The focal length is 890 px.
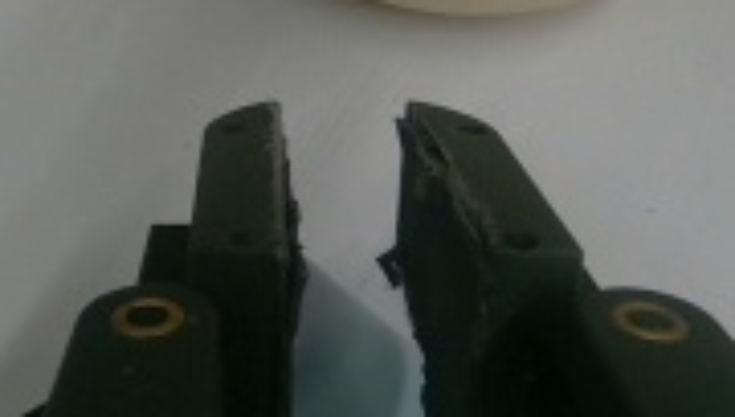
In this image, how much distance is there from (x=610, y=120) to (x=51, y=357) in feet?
0.33

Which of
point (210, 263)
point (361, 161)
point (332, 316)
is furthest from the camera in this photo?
point (361, 161)

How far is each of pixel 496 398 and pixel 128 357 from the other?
1.30 inches

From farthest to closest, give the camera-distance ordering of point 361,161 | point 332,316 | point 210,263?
point 361,161
point 332,316
point 210,263

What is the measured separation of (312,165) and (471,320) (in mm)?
74

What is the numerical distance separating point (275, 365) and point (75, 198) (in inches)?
3.17

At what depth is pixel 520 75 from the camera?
157mm

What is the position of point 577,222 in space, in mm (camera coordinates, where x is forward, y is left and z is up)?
(148, -33, -2)

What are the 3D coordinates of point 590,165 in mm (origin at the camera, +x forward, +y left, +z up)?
(152, -36, 7)

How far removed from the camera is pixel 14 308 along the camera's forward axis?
139 mm

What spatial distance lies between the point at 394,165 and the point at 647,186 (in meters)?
0.04

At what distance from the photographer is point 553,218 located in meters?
0.08

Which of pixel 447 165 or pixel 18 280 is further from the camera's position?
pixel 18 280

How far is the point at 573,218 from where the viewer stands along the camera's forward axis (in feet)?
0.49

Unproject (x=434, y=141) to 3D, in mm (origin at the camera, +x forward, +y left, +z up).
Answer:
(96, -7, 7)

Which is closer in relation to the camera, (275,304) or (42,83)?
(275,304)

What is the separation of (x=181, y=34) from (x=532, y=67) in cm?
6.3

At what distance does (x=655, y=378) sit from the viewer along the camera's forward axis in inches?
2.67

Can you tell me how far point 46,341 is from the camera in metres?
0.14

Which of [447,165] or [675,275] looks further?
[675,275]

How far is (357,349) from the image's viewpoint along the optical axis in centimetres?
12.3

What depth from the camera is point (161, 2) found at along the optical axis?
15.9 cm

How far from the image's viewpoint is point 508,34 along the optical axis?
0.16 m
